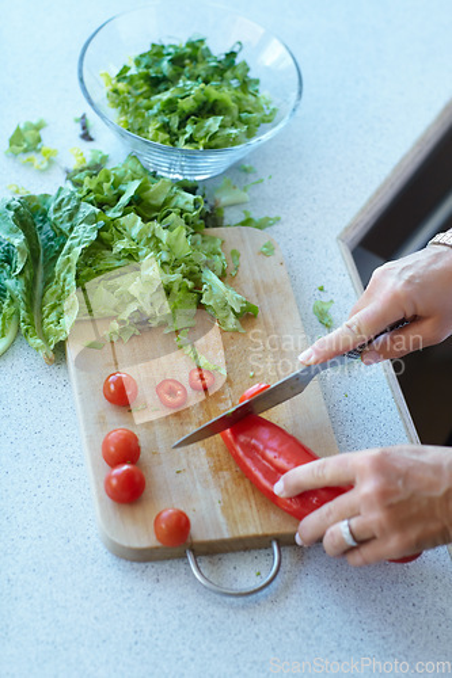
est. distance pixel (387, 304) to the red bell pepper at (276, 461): 171 mm
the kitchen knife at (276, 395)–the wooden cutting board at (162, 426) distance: 104 mm
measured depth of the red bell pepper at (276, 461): 867 mm
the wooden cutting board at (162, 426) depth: 903 mm
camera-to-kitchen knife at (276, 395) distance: 889 mm
